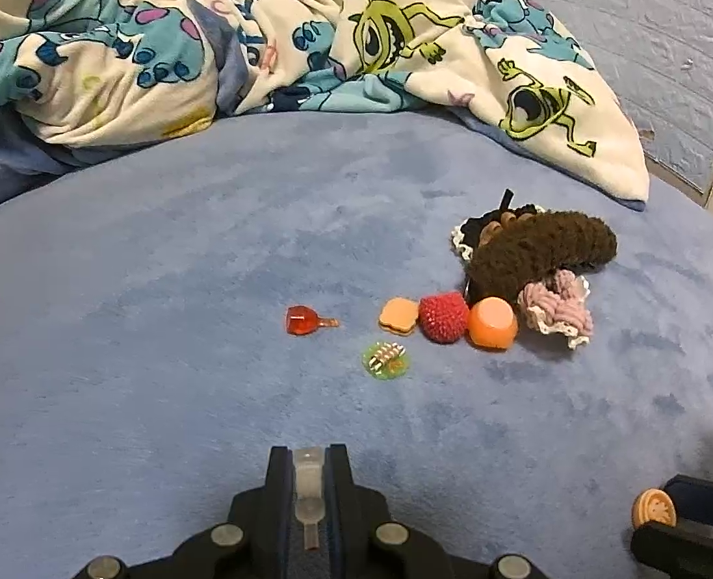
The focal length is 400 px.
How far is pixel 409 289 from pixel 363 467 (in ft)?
0.345

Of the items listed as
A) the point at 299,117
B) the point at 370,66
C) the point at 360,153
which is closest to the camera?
the point at 360,153

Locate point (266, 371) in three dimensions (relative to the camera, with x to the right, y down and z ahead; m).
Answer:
(-0.040, 0.036, 0.171)

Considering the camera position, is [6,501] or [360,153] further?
[360,153]

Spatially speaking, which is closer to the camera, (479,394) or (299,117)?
(479,394)

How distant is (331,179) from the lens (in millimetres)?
321

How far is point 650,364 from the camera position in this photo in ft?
0.587

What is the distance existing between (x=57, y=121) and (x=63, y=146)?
38 mm

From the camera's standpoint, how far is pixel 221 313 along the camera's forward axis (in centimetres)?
19.9

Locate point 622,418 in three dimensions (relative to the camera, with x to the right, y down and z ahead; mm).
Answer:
(131, 55, 155)

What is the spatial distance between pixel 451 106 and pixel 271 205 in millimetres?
301

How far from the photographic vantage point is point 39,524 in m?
0.104

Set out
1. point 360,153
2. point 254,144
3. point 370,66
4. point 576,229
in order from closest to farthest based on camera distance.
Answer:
point 576,229, point 360,153, point 254,144, point 370,66

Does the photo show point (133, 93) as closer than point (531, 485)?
No

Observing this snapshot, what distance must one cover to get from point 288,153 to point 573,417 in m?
0.327

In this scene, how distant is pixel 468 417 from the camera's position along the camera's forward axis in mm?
156

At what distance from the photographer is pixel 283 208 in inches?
11.10

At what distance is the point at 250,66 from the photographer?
0.465 meters

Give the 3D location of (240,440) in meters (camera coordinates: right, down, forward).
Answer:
(-0.045, 0.059, 0.144)

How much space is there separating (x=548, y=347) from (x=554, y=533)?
95 millimetres

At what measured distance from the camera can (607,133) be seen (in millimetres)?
341

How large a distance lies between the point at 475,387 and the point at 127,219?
0.932 feet

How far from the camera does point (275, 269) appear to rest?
228 mm
